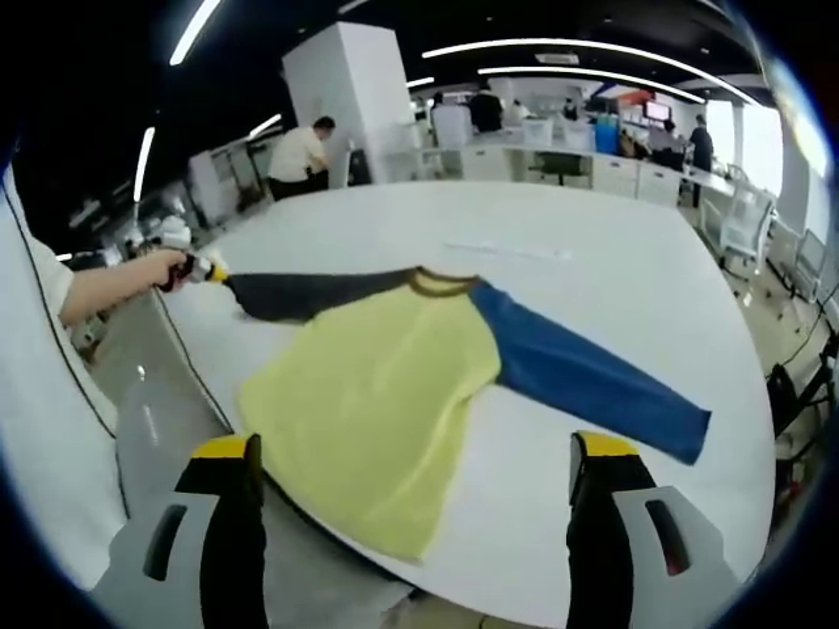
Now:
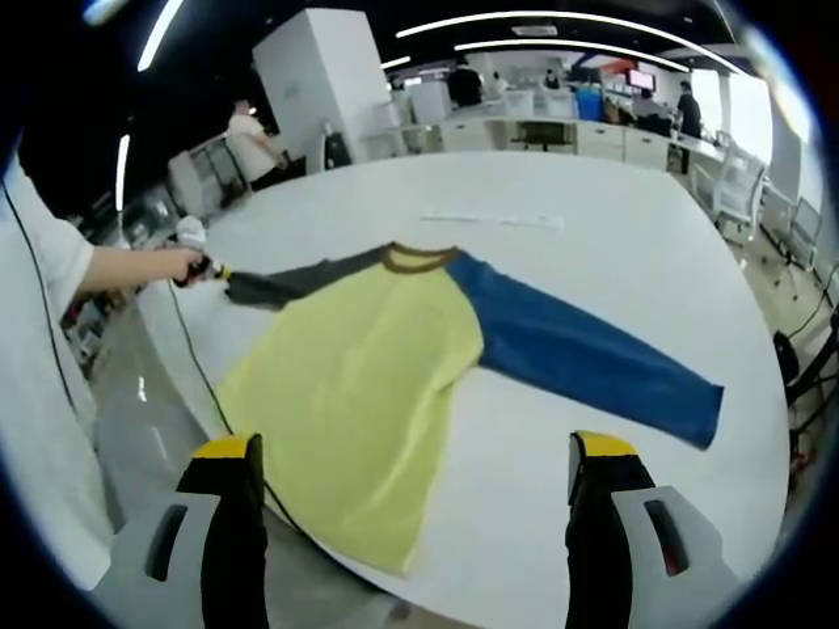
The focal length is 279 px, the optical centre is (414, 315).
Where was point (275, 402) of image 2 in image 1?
[302, 406]
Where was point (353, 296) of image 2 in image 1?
[380, 314]
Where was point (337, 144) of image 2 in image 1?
[359, 161]
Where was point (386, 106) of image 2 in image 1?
[409, 127]
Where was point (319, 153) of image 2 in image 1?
[342, 170]
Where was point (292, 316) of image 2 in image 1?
[322, 327]
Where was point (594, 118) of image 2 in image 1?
[610, 151]
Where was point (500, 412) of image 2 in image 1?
[512, 424]
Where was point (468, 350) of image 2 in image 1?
[486, 369]
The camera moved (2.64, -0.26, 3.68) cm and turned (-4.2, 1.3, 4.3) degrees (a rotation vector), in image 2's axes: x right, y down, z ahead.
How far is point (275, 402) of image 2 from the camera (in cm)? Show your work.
Match in image 1: (302, 406)
Lens distortion: too large to triangulate
Depth ≈ 31.5 cm
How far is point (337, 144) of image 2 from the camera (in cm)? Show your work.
Match in image 1: (359, 161)
Lens distortion: too large to triangulate
Depth ≈ 241.8 cm
